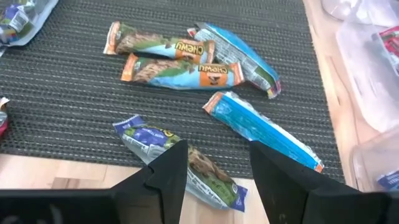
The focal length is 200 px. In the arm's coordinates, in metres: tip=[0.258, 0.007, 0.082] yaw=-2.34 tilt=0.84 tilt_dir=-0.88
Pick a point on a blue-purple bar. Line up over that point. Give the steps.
Blue-purple bar: at (208, 175)
Going straight down, the gripper lands at: (202, 173)
Gap right in the picture ~ 0.004 m
Gap up in the picture ~ -0.001 m
Picture right, in the arm's axes = (cos(yaw), sin(yaw)) = (cos(-2.34), sin(-2.34)) = (-0.696, -0.718)
Picture up, in the arm's axes = (-sin(yaw), cos(yaw)) = (0.718, -0.696)
Move = gap right * picture right + gap up * picture up = 0.004 * (-0.696, -0.718) + (-0.001) * (0.718, -0.696) = (-0.004, -0.002) m
Goal = tip + move = (0.258, 0.007) + (-0.004, -0.002) = (0.254, 0.005) m
Length of the move = sqrt((-0.004)**2 + (-0.002)**2) = 0.004 m
Lined up already (within 0.02 m)? 0.004 < 0.02, so yes
